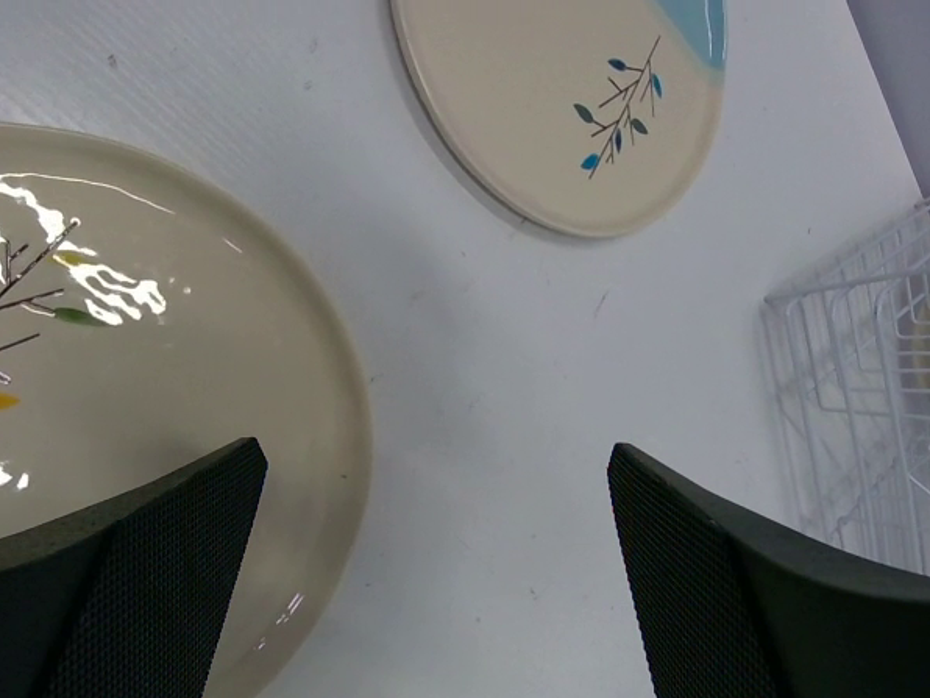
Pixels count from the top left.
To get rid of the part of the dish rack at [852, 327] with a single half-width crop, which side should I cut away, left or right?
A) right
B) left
A) right
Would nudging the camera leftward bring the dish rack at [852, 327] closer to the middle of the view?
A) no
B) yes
A) no
